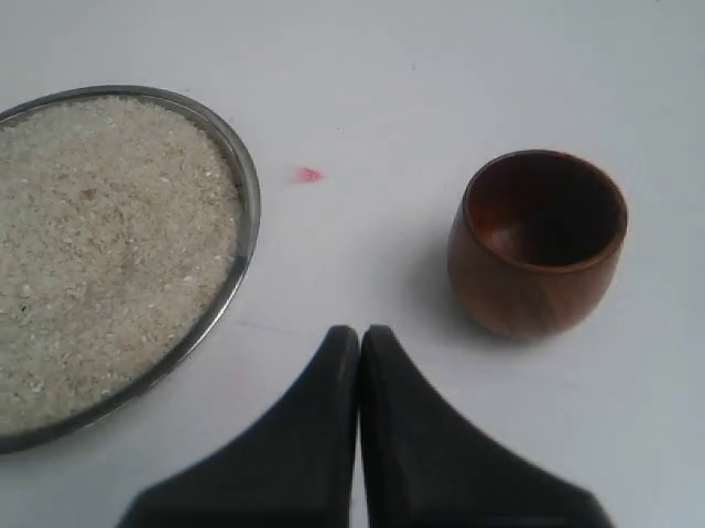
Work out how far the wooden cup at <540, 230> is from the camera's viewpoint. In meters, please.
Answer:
0.27 meters
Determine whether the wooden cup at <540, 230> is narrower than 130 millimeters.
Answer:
yes
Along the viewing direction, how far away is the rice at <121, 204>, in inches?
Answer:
13 inches
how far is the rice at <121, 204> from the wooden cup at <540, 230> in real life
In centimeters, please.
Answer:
24 centimeters
